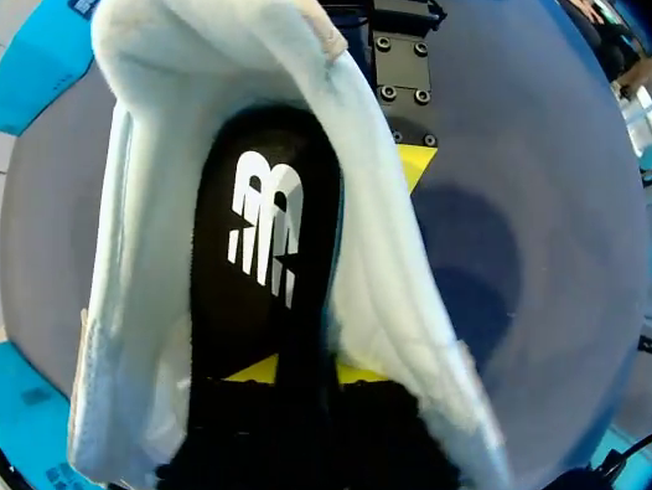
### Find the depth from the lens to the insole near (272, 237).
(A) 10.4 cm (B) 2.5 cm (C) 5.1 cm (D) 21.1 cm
(A)

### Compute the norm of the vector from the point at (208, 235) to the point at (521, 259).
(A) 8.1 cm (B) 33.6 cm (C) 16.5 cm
(C)

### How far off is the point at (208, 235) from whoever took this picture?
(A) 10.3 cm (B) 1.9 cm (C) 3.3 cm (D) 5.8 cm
(A)

